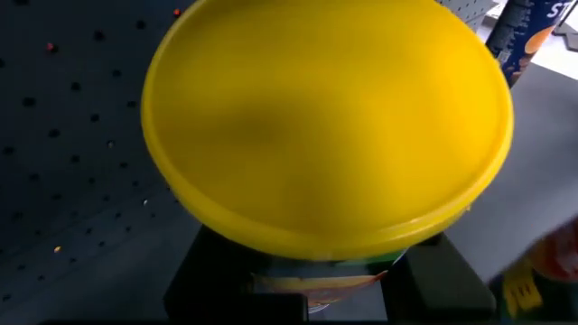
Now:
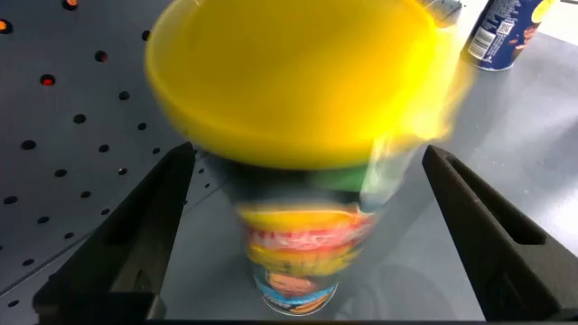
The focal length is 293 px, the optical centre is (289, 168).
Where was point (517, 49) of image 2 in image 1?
[514, 75]
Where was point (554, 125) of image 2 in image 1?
[546, 136]
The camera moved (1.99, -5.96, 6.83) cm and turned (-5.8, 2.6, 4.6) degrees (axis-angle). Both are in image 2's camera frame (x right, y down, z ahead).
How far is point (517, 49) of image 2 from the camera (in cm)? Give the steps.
Match in image 1: (514, 75)
Lens distortion: small
Corrected for the turn = (514, 75) rotated by (5.8, -2.6, -4.6) degrees = (493, 27)
Disparity in x = 493 - 517 = -24 px
Pixels from centre = 493 - 289 = 204 px
Depth = (focal length * move right - pixels from centre * move ahead) / disparity = (293 * 1.99 - 204 * 6.83) / (-24) = (583.07 - 1393.32) / (-24) = -810.25 / (-24) = 33.8 cm
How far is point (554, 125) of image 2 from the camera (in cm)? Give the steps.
Match in image 1: (546, 136)
Lens distortion: small
Corrected for the turn = (546, 136) rotated by (5.8, -2.6, -4.6) degrees = (524, 88)
Disparity in y = 88 - 125 = -37 px
Pixels from centre = 88 - 168 = -80 px
Depth = (focal length * move down - pixels from centre * move ahead) / disparity = (293 * (-5.96) - (-80) * 6.83) / (-37) = (-1746.28 - (-546.4)) / (-37) = -1199.88 / (-37) = 32.4 cm
